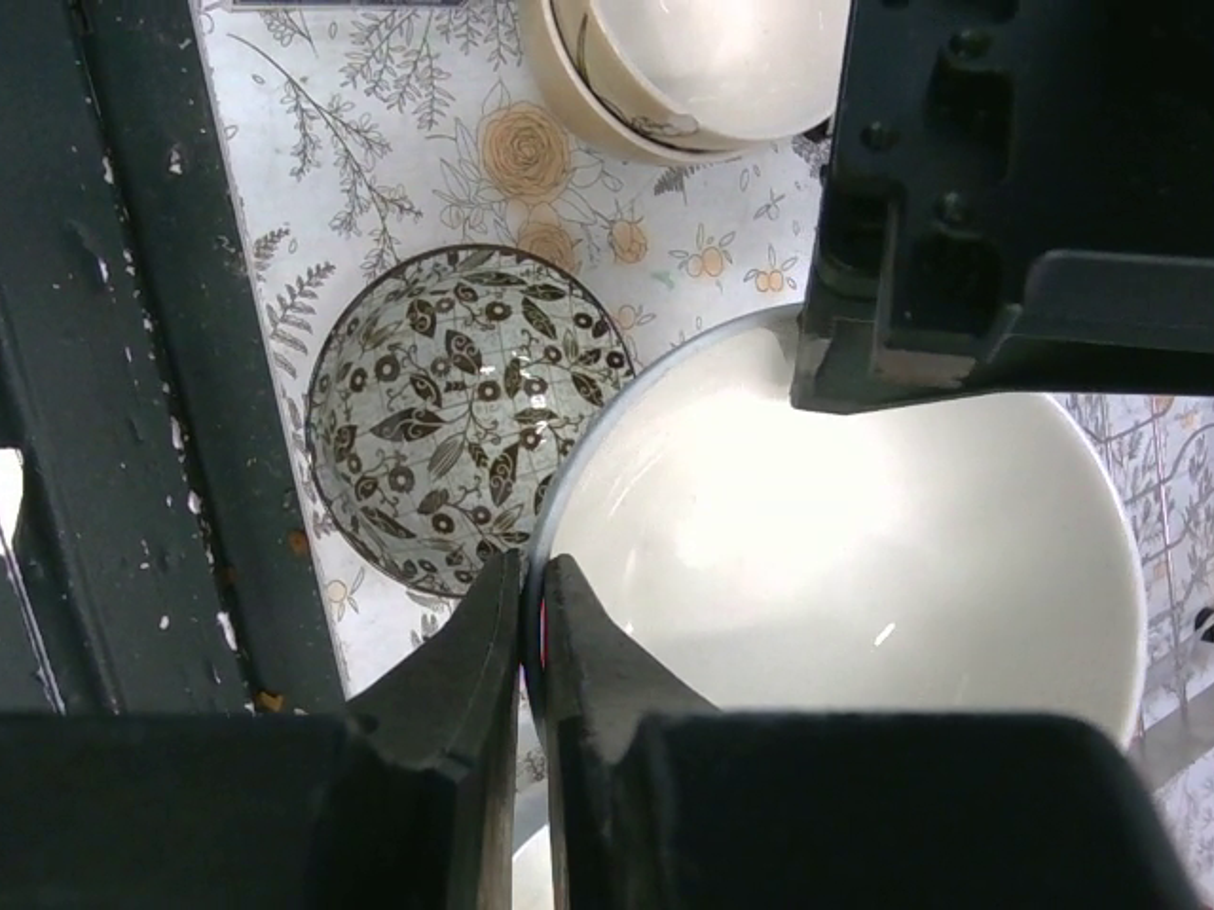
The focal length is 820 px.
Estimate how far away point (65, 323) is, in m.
0.268
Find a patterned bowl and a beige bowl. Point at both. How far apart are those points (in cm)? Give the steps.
Patterned bowl: at (471, 374), depth: about 31.7 cm
Beige bowl: at (587, 118), depth: about 28.9 cm
Offset across the image: about 9.8 cm
Depth offset = 31.7 - 28.9 = 2.8 cm
Straight-line distance = sqrt(offset across the image^2 + depth offset^2) = sqrt(9.8^2 + 2.8^2) = 10.2 cm
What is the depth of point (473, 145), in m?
0.319
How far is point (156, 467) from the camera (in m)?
0.283
